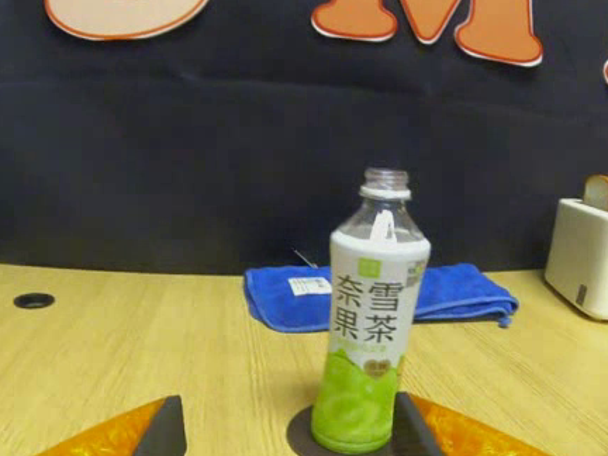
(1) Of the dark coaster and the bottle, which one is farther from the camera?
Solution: The dark coaster.
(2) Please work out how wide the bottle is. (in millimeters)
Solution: 54 millimeters.
